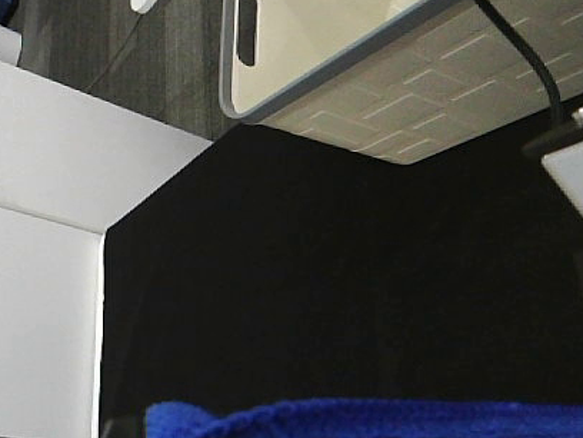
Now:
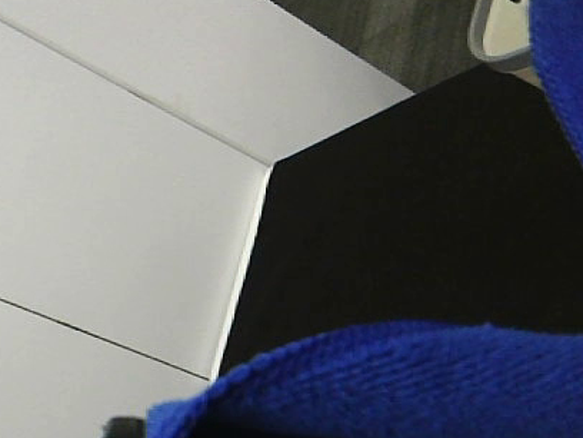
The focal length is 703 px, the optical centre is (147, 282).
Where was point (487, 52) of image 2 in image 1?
[237, 110]
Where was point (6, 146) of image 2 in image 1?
out of view
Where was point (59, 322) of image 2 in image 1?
out of view
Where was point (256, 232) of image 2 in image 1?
[103, 298]
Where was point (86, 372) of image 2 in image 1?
out of view
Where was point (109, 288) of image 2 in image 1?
out of view
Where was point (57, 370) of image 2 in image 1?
out of view
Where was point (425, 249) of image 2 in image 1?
[243, 280]
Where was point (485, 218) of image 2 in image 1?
[282, 242]
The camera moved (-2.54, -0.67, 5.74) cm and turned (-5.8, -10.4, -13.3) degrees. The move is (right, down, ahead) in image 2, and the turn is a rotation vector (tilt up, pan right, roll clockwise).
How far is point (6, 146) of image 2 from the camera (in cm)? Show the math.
Same point in image 1: out of view, so can't triangulate
Depth by eye ≈ 111.2 cm
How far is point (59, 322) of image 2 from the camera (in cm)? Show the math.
Same point in image 1: out of view, so can't triangulate
Depth by eye ≈ 112.1 cm
